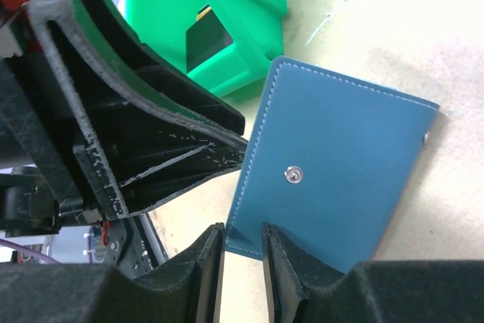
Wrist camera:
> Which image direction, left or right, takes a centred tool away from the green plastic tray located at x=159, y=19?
Right
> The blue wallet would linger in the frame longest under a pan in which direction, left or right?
Right
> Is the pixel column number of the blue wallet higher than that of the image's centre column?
Yes
